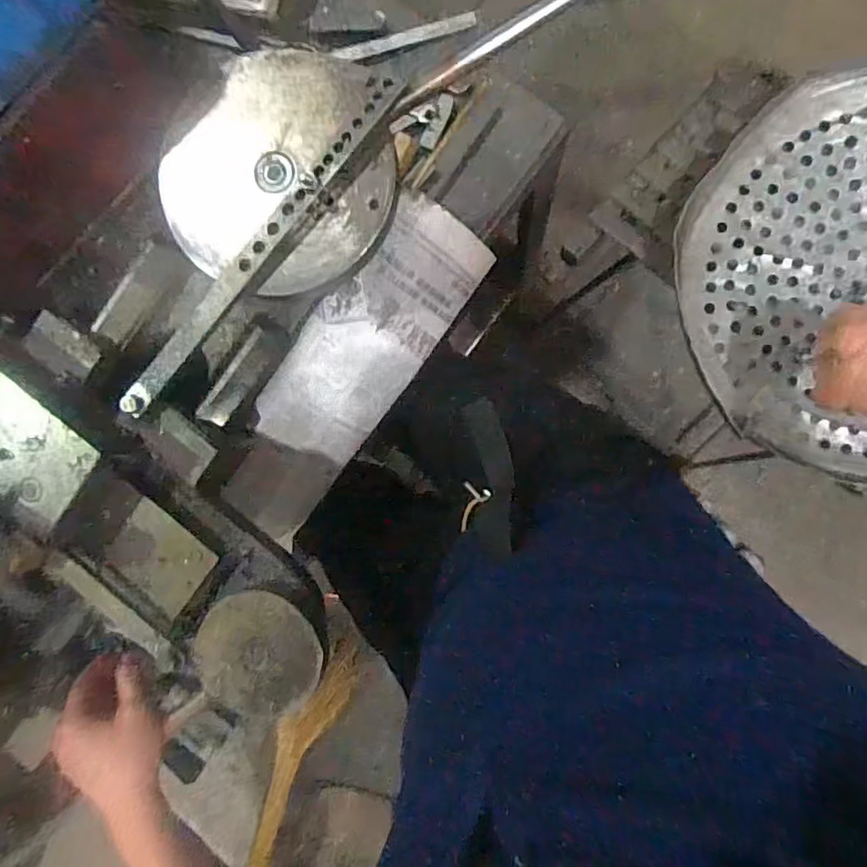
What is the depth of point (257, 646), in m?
0.43
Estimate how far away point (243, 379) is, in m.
0.47
